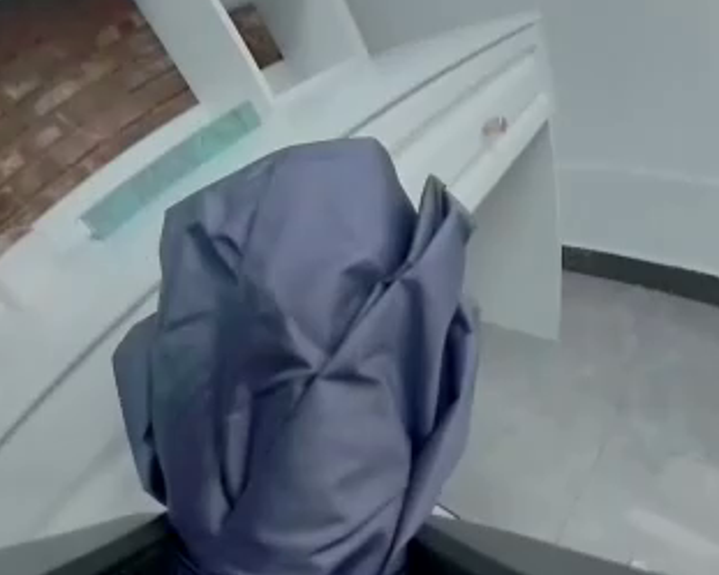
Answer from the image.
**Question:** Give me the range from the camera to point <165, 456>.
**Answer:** approximately 70 mm

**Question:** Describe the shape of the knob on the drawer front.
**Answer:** small and rounded

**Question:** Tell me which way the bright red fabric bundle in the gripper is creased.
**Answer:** The fabric bundle is bluish-purple, not bright red, and its creases run in several directions.

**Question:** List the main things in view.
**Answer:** bundled fabric item, gripper jaws, white desk with drawer, teal strip, brick-patterned surface, wall, grey floor

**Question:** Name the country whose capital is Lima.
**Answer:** Peru

